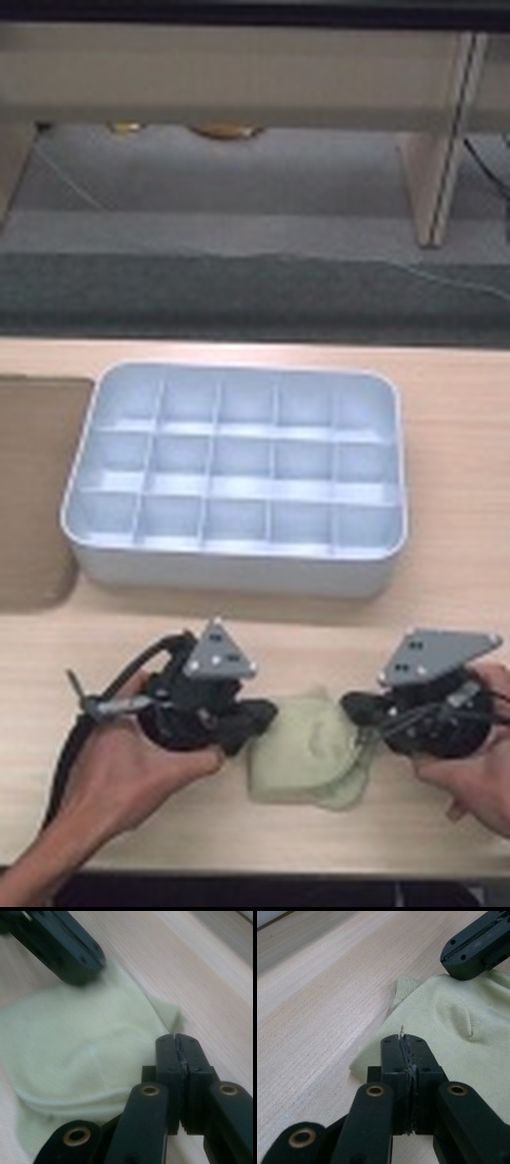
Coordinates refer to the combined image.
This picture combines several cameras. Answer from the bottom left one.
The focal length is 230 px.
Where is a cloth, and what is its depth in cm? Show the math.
Position in the image: (73, 1042)
Edges: (12, 1084), (176, 1006)
Span in the image = √((176 - 12)² + (1084 - 1006)²) = 182 px
Physical span ≈ 10.2 cm
Depth = focal length · physical span / span in the image = 230 · 10.2 / 182 = 12.9 cm
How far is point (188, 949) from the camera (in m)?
0.17
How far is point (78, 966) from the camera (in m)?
0.12
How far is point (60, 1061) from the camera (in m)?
0.13
